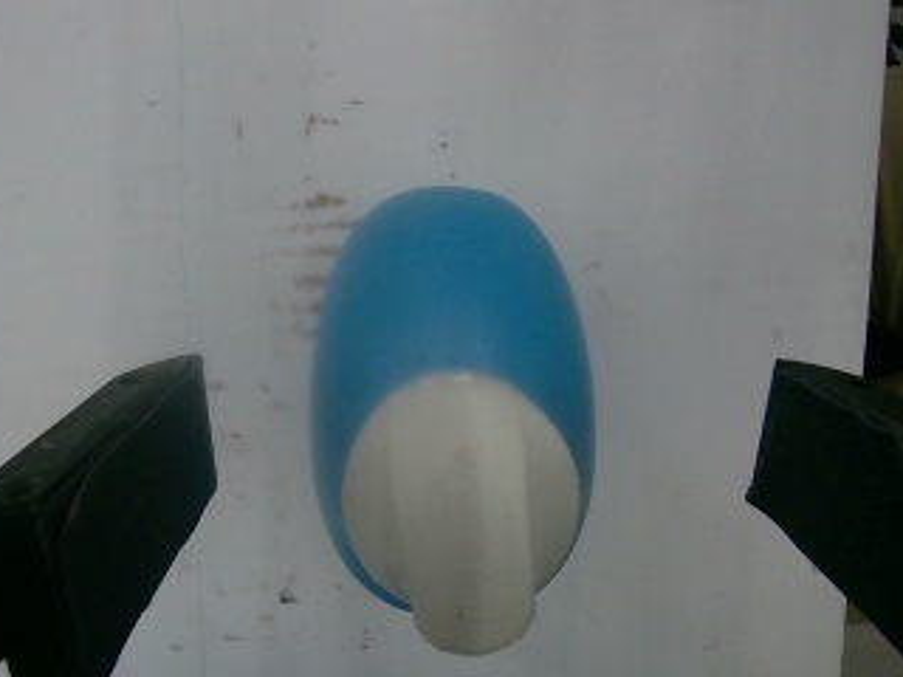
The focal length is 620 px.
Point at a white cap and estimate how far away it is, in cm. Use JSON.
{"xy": [464, 526], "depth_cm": 7.7}
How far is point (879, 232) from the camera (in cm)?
39.5
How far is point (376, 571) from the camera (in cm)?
8.4
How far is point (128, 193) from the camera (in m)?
0.266
